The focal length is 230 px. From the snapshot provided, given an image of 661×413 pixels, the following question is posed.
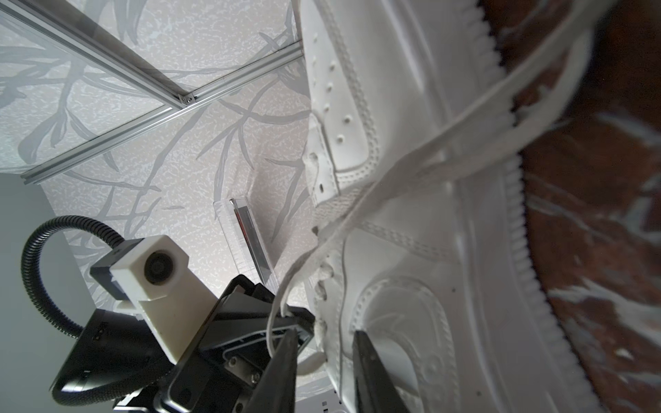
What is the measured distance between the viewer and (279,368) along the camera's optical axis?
7.2 centimetres

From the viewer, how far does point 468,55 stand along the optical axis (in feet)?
0.250

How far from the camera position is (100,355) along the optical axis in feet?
0.594

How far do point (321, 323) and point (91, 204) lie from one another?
1.008 metres

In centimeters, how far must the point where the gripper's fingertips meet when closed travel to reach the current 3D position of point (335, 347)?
1.8

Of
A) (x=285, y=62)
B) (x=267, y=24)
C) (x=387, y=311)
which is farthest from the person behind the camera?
(x=285, y=62)

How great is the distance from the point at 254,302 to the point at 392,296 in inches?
4.57

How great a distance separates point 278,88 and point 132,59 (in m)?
0.352

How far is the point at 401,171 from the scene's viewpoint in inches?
3.29

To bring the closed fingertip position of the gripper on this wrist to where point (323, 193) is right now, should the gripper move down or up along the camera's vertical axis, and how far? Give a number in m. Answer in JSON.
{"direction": "up", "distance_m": 0.056}

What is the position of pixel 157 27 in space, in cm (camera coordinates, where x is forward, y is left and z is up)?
(47.2, 33.4, 34.4)

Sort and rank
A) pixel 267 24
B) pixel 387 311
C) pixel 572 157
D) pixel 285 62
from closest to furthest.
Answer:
1. pixel 572 157
2. pixel 387 311
3. pixel 267 24
4. pixel 285 62

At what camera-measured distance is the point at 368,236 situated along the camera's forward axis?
0.305 ft

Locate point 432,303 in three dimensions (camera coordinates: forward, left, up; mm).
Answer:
(87, -41, -33)

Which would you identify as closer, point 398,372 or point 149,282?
point 398,372

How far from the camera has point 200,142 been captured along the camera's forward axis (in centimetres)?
74.2

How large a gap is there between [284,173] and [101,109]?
1.639 feet

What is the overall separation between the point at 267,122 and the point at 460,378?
74.9 centimetres

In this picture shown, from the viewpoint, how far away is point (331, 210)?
0.338 feet

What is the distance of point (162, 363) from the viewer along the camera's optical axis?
186 mm

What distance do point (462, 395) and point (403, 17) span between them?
0.131 m

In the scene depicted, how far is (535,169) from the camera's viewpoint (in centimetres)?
8.1

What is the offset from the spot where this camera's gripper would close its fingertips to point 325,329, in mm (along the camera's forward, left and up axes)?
(19, -2, -5)

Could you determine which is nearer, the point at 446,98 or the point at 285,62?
the point at 446,98

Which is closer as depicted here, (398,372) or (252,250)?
(398,372)

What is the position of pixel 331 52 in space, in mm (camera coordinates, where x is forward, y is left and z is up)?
(87, -3, 54)

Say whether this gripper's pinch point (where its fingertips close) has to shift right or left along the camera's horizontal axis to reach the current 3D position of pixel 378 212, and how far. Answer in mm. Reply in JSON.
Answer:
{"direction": "right", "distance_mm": 23}
